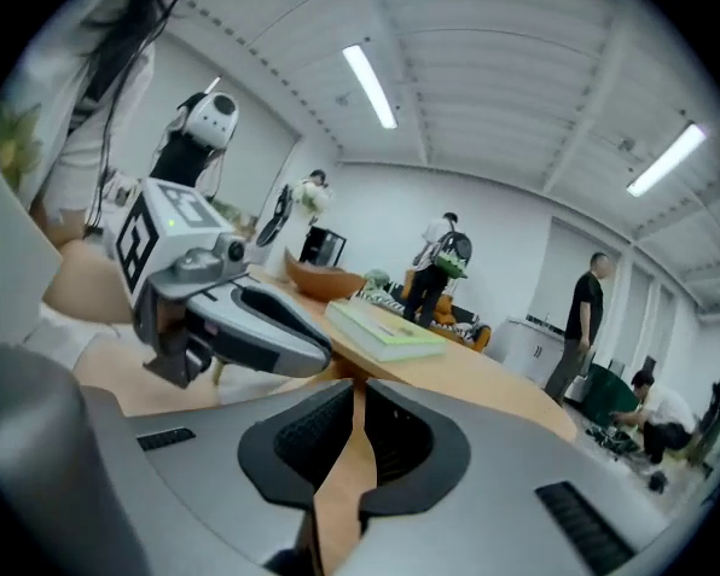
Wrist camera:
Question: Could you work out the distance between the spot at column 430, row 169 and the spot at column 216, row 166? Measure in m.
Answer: 3.476 m.

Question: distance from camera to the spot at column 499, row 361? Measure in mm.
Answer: 1762 mm.

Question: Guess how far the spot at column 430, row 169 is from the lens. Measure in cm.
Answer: 273.7 cm.

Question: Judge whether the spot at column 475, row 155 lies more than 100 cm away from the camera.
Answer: Yes.

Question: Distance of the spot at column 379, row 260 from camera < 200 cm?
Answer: No.

